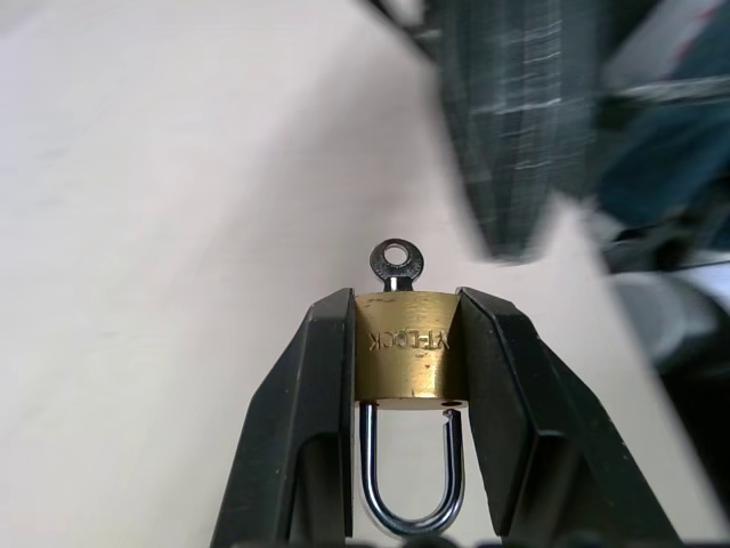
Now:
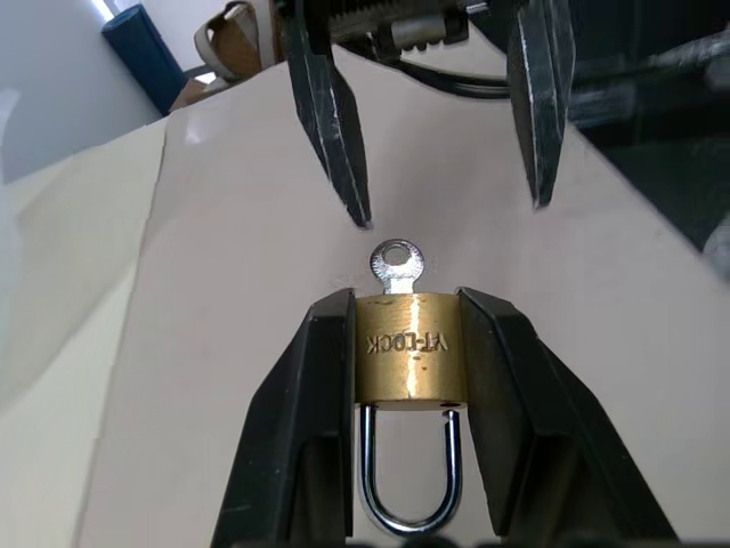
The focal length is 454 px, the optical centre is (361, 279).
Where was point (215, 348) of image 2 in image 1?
[65, 199]
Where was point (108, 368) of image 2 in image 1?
out of view
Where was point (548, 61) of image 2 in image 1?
moved
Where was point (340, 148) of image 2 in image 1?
moved
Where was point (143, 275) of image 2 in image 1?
out of view
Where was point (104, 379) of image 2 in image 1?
out of view
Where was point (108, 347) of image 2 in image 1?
out of view
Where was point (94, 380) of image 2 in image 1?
out of view
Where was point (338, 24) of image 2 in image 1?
out of view
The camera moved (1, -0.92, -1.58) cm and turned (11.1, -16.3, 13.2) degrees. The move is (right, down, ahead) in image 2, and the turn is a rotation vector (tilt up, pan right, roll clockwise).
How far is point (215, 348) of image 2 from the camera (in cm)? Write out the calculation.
Match in image 1: (65, 199)
Lens distortion: small
Corrected for the turn = (65, 199) rotated by (-11.1, 16.3, -13.2) degrees = (224, 339)
Disparity in x = 224 - 215 = 9 px, too small to triangulate
Estimated depth ≈ 31.3 cm
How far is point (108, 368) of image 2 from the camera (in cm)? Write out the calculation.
Match in image 1: out of view, so can't triangulate
Estimated depth ≈ 33.7 cm
